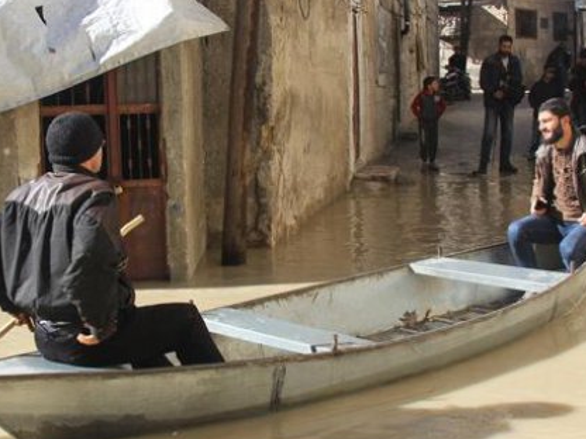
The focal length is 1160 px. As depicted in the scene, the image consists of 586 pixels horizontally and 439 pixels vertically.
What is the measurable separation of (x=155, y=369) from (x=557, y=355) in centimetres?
270

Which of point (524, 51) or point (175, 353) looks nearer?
point (175, 353)

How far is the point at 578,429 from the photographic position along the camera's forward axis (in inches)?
207

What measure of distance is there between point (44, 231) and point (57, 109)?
407 centimetres

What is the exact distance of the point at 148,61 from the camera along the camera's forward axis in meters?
8.49

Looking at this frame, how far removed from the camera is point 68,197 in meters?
4.45

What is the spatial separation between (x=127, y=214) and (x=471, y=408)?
150 inches

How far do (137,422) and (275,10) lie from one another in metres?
5.31

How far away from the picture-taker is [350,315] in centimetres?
690

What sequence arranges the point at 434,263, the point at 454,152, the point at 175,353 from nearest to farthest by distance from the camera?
1. the point at 175,353
2. the point at 434,263
3. the point at 454,152

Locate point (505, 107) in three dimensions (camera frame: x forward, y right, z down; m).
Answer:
(15.27, 2.77, -1.46)

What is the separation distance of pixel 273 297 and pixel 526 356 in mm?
1449

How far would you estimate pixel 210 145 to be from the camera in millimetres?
9470

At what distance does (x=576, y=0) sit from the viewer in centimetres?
3258

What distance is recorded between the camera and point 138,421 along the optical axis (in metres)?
4.98

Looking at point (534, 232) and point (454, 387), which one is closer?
point (454, 387)

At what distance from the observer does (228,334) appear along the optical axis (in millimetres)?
5773

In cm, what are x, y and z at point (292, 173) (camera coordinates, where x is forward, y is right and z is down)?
(1074, -1, -42)

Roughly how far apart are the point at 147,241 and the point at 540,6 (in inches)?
1013

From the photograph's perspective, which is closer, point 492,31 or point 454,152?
point 454,152

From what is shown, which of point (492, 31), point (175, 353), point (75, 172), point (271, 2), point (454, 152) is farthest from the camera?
point (492, 31)

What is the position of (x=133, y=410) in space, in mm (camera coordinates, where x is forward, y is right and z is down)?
(4915, -679, 810)

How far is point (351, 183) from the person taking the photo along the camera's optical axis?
1475cm
